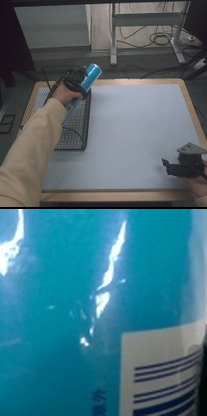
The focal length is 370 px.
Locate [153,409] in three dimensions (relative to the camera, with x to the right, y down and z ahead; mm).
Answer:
(9, 19, 73)

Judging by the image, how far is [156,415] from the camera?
0.074m

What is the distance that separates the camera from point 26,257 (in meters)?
0.063

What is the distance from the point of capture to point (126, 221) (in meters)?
0.067

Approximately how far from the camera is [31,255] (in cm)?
6.4

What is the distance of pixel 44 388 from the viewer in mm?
65

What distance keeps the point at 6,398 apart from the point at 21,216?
3.2cm

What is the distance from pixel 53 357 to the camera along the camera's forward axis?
2.56 inches

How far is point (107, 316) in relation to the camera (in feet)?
0.221

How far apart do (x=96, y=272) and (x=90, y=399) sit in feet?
0.075

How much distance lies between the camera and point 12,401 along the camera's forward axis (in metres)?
0.064

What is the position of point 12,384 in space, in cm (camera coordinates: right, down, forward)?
(-1.6, 1.3, 6.4)

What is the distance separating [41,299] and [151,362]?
0.024 meters

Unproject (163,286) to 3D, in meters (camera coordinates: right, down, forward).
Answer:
(0.011, -0.005, 0.073)

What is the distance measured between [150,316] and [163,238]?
0.014m

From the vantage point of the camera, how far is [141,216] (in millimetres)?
69

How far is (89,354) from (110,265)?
0.016 meters
